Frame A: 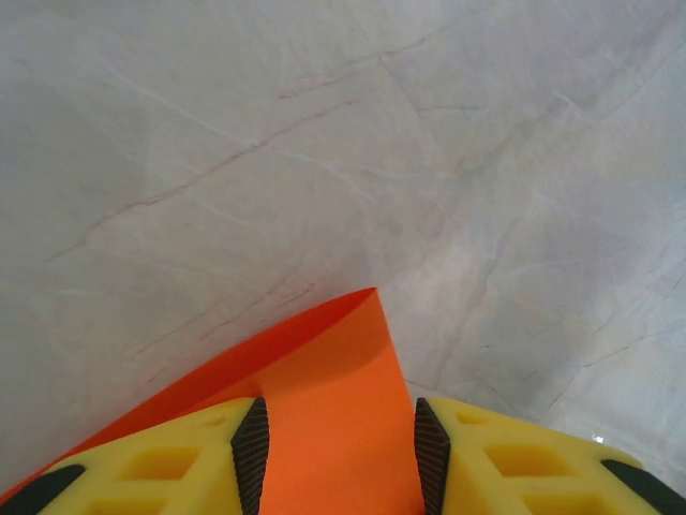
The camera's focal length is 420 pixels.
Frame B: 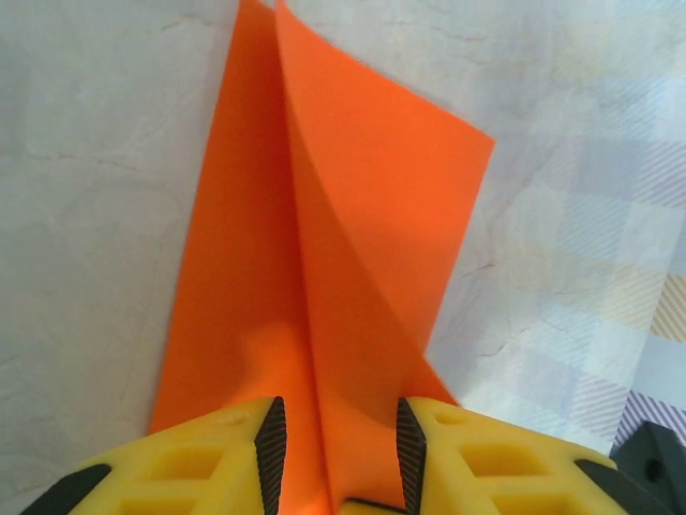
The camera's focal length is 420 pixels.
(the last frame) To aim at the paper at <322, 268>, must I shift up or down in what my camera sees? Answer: up
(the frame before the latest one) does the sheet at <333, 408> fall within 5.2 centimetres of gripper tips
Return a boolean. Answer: True
